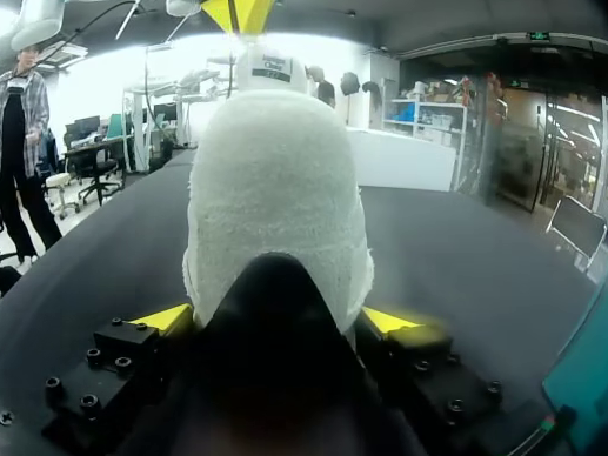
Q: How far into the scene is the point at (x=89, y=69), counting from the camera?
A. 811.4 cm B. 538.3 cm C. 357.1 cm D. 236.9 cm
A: D
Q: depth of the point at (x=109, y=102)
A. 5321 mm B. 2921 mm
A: B
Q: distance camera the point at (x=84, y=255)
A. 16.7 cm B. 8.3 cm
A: A
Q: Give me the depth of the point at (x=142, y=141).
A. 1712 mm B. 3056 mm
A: A
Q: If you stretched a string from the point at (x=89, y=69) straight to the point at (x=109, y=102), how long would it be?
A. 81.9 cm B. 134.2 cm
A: A
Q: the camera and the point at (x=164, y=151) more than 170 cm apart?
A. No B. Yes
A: B
